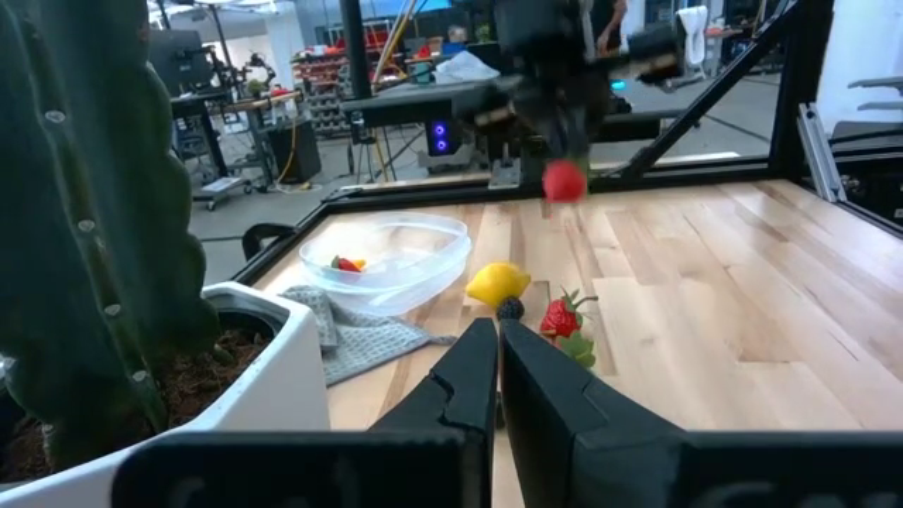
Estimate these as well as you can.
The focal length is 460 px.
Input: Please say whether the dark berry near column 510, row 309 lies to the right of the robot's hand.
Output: Yes.
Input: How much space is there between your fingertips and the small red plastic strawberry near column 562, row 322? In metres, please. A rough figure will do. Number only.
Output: 0.26
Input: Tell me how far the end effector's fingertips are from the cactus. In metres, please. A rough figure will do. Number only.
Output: 0.13
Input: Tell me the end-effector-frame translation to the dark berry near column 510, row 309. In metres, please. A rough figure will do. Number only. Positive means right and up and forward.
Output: 0.04, -0.13, 0.28
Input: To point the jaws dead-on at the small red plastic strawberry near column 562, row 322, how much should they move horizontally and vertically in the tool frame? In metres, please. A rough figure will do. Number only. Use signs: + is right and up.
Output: 0.07, -0.11
